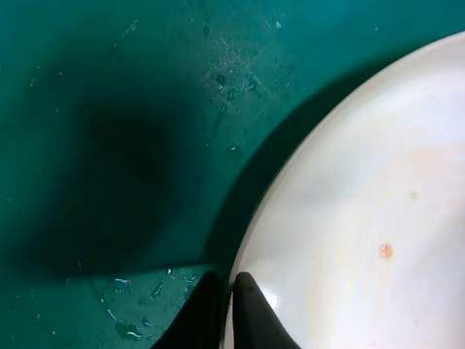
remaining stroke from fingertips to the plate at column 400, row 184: 0.031 m.
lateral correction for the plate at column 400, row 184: Right.
